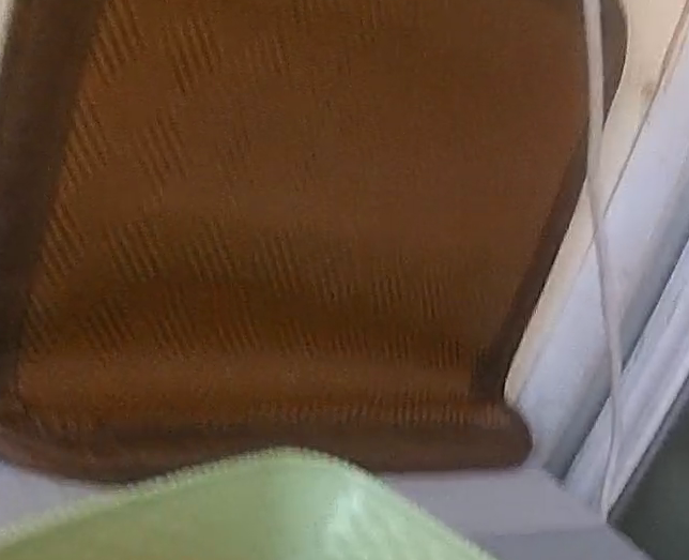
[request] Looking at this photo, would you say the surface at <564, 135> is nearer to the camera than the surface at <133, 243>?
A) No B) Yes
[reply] A)
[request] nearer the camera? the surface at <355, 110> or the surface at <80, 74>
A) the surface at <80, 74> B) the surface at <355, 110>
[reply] A)
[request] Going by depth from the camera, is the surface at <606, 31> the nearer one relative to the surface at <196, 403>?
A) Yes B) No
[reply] B)
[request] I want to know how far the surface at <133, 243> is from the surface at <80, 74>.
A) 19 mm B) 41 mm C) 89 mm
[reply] C)
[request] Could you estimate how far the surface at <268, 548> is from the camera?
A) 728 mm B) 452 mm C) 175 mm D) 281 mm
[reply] D)
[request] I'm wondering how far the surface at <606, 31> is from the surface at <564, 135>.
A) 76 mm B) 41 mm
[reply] A)
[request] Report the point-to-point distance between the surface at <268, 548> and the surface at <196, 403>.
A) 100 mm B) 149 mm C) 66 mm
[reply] B)
